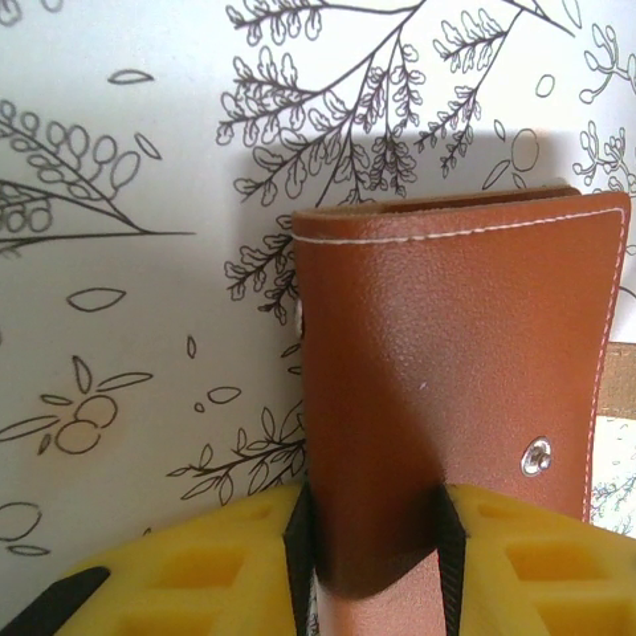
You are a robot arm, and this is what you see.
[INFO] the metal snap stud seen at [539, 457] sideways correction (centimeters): right by 3.5
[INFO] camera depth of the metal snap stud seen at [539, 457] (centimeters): 10.7
